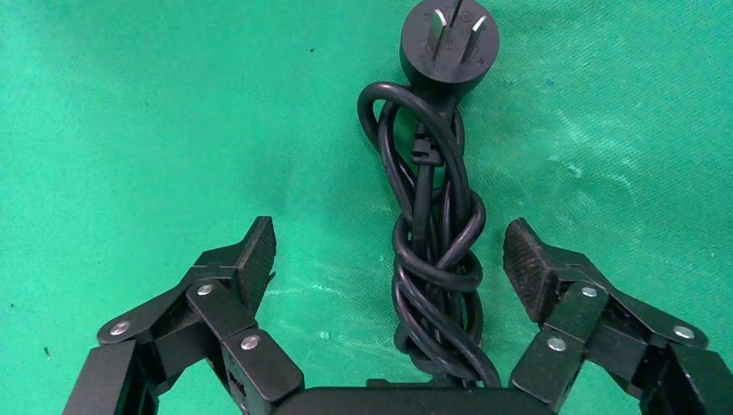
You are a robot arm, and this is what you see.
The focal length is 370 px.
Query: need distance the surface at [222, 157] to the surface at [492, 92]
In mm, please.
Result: approx 121mm
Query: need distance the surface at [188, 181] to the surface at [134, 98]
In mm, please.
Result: approx 44mm
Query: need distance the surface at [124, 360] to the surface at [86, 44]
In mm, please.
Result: approx 155mm
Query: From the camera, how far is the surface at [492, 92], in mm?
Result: About 153mm.
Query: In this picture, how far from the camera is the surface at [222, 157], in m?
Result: Depth: 0.170m.
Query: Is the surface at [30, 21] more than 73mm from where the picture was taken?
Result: Yes.
